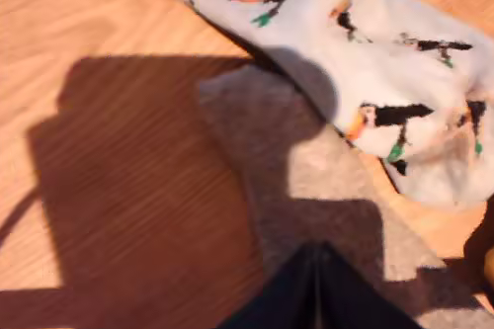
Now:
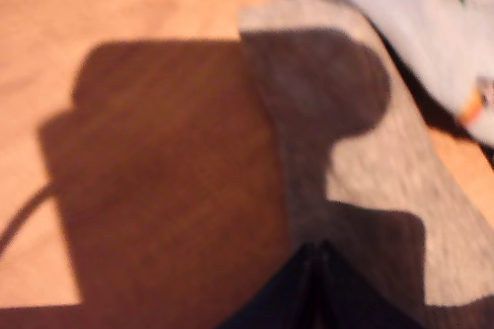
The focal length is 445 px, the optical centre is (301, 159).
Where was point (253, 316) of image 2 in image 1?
on the gripper
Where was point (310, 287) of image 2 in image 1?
on the gripper
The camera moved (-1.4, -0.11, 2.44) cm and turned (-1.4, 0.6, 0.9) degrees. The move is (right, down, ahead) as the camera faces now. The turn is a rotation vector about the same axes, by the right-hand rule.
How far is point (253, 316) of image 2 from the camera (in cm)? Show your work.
Same point in image 1: it moves with the camera, so can't triangulate
Depth by eye ≈ 8.9 cm
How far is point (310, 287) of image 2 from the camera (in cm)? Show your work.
Same point in image 1: it moves with the camera, so can't triangulate
Depth by eye ≈ 11.2 cm
